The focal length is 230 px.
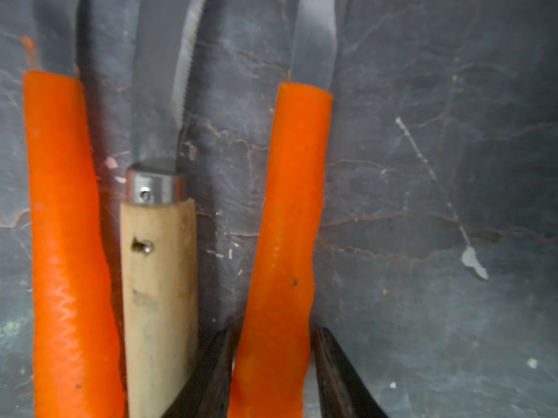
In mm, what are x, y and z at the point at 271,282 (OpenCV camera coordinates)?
(-2, 22, 75)

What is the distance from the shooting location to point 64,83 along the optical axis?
0.216 ft

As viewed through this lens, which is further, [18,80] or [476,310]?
[476,310]

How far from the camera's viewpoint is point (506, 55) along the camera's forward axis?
0.233 ft

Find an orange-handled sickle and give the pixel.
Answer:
[286, 217]

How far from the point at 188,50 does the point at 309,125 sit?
40 millimetres

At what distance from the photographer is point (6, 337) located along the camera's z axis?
0.095 m

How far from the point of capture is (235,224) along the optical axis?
84mm

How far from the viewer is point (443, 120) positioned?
0.248 ft

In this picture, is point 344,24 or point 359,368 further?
point 359,368

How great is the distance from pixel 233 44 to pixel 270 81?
1.4cm

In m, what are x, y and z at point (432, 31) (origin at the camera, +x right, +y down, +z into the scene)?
(0.045, -0.049, 0.069)

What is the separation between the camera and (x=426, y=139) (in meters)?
0.077

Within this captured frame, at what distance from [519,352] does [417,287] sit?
0.177 feet

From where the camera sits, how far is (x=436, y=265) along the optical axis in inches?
3.47

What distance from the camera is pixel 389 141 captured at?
0.077m

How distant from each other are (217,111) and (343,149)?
42mm
